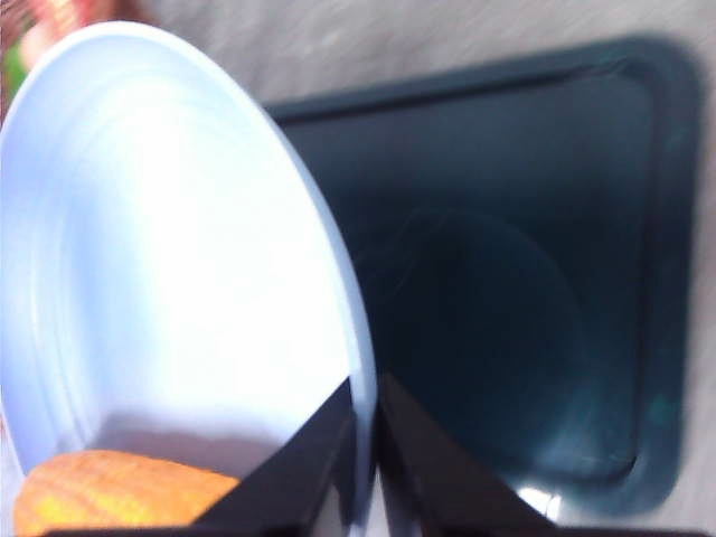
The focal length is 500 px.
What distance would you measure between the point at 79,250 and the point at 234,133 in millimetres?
104

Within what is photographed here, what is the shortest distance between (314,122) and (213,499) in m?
0.187

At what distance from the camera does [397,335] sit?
8.71 inches

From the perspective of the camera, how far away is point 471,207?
0.209m

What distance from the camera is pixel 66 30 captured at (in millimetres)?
285

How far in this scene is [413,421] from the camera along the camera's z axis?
93 mm

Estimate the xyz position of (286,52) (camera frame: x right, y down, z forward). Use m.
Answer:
(-0.045, -0.121, 0.284)

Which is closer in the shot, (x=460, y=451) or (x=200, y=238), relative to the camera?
(x=460, y=451)

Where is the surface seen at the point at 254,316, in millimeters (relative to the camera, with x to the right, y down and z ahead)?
(-34, 15, 152)

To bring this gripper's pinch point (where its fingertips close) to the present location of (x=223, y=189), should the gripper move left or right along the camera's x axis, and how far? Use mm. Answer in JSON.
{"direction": "left", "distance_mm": 44}

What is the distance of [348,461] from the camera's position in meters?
0.091

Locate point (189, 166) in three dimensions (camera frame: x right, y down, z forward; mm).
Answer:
(-55, -31, 157)

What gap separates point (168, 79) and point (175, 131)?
16 millimetres

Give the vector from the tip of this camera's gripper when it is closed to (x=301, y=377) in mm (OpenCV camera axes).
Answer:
(-19, 1, 16)

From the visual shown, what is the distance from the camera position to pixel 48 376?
0.692 feet

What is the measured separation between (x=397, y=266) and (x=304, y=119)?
3.88 inches

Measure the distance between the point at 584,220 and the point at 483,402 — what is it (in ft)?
0.256

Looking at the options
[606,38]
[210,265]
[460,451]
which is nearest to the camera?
[460,451]

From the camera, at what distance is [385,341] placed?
224 millimetres

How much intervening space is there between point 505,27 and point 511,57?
1.7 cm

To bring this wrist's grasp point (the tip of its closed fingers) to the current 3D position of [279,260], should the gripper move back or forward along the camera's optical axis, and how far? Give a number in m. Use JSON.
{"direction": "forward", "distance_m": 0.018}

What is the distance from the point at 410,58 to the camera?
9.33 inches

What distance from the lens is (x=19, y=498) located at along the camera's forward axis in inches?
6.93

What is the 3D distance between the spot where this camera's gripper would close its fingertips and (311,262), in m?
0.036

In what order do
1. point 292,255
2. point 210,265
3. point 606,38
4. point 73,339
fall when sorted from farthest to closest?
point 73,339
point 606,38
point 210,265
point 292,255

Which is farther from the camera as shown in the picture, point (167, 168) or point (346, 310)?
point (167, 168)
